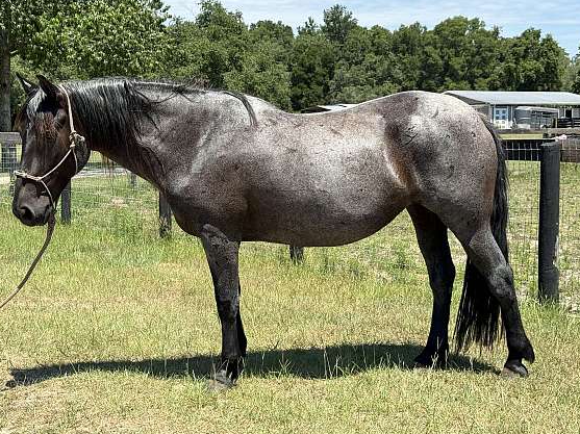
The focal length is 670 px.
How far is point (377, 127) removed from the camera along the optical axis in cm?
433

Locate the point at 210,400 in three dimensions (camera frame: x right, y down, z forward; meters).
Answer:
(-0.48, 1.12, 4.07)

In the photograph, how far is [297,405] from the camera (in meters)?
3.94

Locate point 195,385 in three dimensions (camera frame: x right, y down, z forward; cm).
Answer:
(-60, 107, 424)

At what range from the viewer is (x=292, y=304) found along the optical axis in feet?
20.8

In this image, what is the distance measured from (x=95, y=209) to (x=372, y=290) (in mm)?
7101

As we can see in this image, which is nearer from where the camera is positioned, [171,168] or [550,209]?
[171,168]

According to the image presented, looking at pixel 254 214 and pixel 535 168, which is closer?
pixel 254 214

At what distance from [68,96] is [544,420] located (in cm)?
341

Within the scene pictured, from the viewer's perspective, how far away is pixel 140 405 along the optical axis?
13.1ft

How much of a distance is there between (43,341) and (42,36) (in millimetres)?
19880

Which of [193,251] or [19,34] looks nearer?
[193,251]

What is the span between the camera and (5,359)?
489 cm

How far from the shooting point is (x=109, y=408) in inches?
155

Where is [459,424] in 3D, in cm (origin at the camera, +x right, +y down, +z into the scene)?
(93, 114, 366)

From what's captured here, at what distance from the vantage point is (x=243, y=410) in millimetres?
3924

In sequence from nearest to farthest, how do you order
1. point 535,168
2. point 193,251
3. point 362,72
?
point 193,251
point 535,168
point 362,72

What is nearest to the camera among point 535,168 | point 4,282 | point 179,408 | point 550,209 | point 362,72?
point 179,408

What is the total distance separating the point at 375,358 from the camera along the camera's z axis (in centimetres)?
486

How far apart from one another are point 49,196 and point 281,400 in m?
1.93

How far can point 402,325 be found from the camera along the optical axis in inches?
223

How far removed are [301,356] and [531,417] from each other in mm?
1750

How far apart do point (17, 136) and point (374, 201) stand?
10526mm
